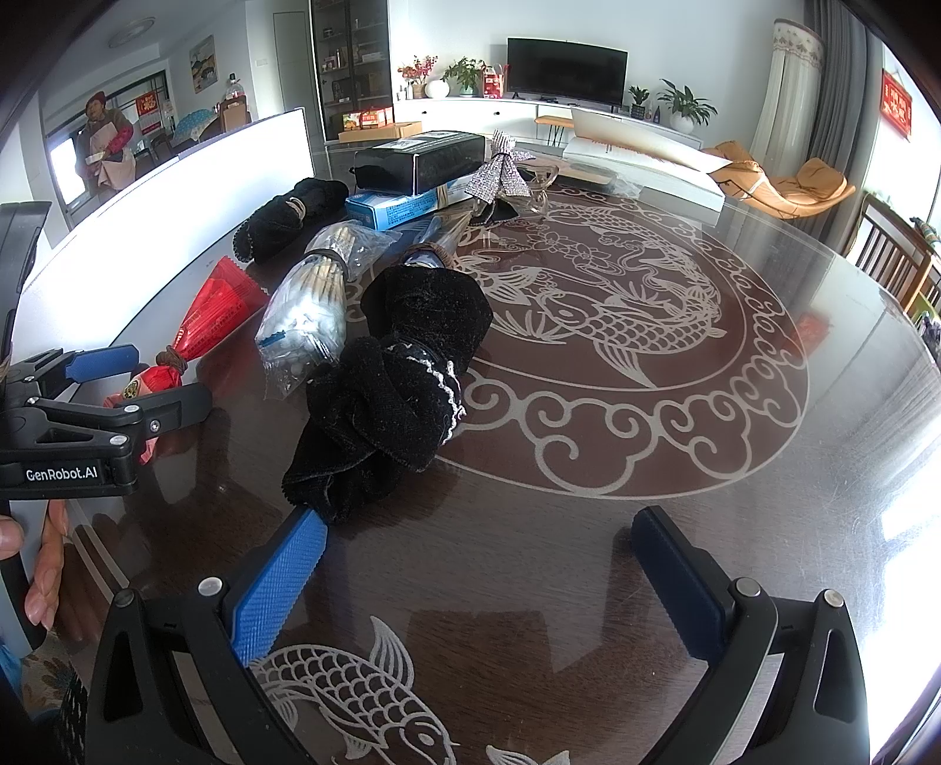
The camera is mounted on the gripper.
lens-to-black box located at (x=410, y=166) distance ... 202 millimetres
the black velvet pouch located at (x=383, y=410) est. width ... 41 millimetres
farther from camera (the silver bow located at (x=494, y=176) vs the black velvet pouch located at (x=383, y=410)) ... the silver bow
